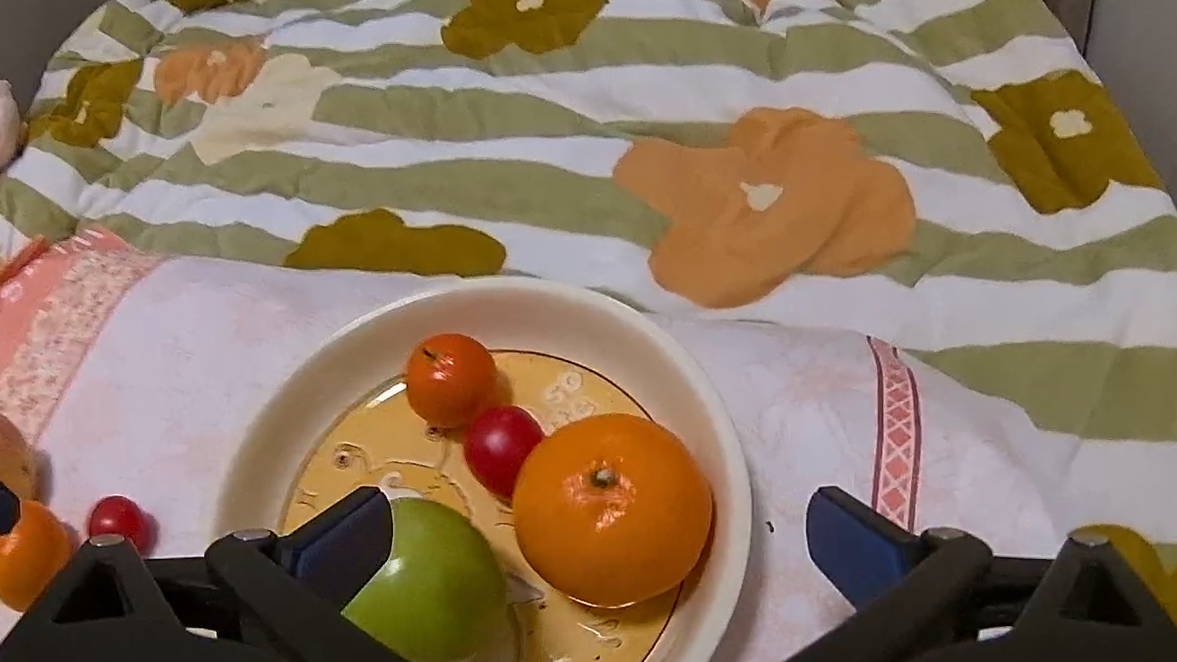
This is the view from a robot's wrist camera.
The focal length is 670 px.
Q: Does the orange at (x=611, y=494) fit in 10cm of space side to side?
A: yep
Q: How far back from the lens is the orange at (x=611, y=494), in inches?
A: 7.4in
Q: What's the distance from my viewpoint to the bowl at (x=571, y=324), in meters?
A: 0.270m
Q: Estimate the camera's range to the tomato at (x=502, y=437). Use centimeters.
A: 23.5cm
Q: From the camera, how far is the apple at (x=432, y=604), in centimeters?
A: 18.2cm
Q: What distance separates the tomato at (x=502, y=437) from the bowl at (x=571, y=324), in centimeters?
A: 5.9cm
